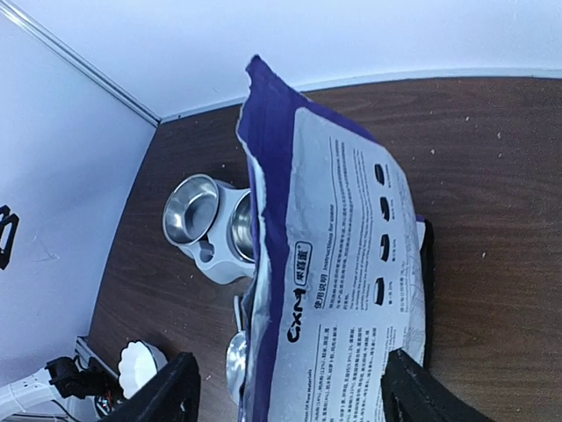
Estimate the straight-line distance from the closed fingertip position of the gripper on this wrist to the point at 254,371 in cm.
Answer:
1.7

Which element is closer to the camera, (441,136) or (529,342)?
(529,342)

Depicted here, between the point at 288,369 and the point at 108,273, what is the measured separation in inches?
29.48

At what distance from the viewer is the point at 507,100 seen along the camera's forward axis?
370mm

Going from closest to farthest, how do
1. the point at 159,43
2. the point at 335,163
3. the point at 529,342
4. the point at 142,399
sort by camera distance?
the point at 142,399
the point at 335,163
the point at 529,342
the point at 159,43

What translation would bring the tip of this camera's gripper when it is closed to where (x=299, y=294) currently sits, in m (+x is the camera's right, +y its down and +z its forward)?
(0.006, -0.010, 0.060)

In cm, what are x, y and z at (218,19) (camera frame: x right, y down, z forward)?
(-13.0, -36.5, 48.6)

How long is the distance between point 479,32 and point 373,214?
42.7 centimetres

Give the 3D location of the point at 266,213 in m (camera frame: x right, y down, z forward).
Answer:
(-0.007, 0.002, 0.118)

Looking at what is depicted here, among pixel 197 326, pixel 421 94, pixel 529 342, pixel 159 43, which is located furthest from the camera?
pixel 159 43

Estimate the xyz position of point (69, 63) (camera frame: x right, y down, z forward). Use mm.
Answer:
(-617, -416, 625)

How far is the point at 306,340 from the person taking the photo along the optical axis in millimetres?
148

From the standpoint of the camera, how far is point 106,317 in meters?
0.639

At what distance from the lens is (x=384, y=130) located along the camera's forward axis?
465 millimetres

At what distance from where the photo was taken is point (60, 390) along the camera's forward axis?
41.8 centimetres

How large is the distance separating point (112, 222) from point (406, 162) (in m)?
0.809

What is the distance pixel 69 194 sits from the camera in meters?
0.678

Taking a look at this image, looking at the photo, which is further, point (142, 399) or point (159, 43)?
point (159, 43)

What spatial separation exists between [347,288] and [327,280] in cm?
1.7

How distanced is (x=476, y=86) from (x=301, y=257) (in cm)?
46.7

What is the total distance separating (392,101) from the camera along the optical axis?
479mm

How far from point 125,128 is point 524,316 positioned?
104.2 cm

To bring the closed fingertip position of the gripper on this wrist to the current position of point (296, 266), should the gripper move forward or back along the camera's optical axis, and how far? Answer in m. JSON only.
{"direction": "forward", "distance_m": 0.064}

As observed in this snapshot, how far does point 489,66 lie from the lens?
0.405 metres

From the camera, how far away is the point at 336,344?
15.5 centimetres

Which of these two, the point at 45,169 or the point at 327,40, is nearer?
the point at 327,40

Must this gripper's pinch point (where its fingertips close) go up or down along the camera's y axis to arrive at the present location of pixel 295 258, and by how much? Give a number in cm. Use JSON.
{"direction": "up", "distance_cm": 2.8}
